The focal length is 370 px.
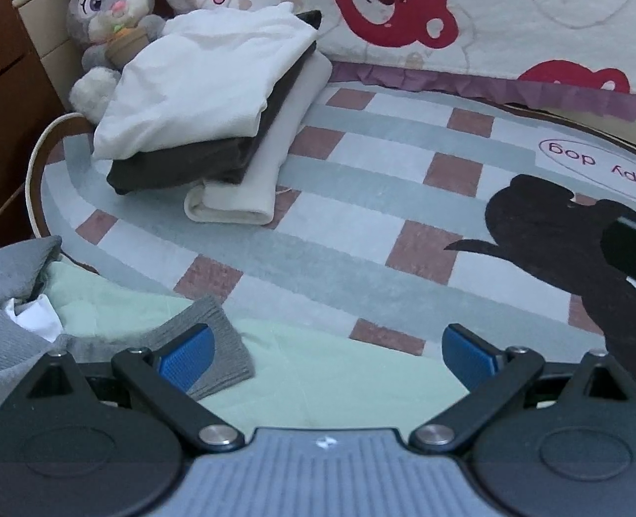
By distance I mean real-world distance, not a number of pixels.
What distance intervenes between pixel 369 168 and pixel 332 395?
29.5cm

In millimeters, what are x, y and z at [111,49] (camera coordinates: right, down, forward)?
(-412, -407, 559)

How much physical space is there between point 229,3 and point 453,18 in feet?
1.441

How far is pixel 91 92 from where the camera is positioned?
53.2 centimetres

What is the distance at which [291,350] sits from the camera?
318 millimetres

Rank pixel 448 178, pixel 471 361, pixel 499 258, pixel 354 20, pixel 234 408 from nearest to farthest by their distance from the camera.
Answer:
1. pixel 471 361
2. pixel 234 408
3. pixel 499 258
4. pixel 448 178
5. pixel 354 20

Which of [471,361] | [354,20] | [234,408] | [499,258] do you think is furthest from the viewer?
[354,20]

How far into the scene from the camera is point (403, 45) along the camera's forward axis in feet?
1.798

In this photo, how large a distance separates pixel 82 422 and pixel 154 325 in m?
0.301

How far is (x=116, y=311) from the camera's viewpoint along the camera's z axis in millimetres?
352

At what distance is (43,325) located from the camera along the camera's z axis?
305mm

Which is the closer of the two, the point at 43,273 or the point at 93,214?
the point at 43,273

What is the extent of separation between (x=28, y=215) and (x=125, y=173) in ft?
0.685

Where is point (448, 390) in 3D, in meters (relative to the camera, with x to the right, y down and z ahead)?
(0.104, 0.107, 0.270)

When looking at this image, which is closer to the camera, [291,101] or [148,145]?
[148,145]

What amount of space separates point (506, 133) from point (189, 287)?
1.585ft

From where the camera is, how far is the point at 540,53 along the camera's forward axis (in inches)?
16.79

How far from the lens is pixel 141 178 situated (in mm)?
426

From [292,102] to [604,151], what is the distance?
1.622 ft

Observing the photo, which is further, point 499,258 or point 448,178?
point 448,178

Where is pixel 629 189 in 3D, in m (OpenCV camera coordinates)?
(0.448, -0.095, 0.382)

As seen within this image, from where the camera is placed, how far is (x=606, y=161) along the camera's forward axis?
1.379ft

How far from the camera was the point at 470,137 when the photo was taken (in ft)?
1.572
